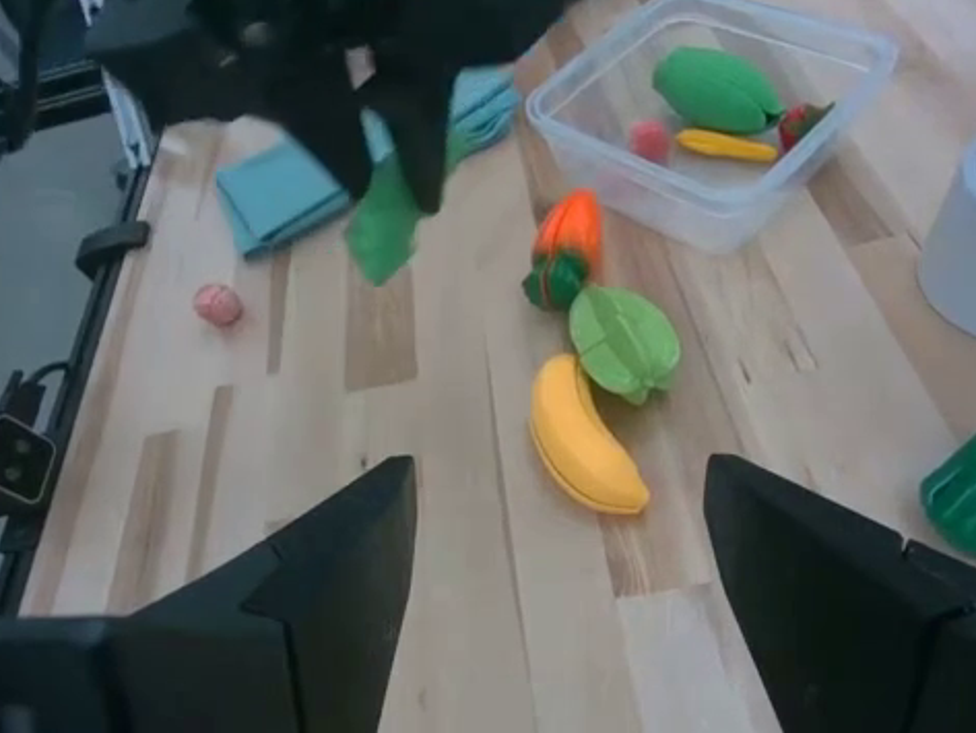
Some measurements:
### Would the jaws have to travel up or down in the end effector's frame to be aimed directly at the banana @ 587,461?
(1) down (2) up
1

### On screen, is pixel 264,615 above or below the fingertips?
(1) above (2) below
2

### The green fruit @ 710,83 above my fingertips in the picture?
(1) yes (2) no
1

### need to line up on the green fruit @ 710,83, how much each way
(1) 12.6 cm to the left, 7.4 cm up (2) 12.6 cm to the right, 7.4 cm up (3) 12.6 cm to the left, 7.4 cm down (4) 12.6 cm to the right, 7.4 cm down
2

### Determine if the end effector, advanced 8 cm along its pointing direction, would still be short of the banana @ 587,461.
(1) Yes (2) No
1

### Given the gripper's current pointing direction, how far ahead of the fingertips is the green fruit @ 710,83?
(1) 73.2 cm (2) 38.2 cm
2

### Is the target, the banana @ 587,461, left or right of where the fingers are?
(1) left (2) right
2

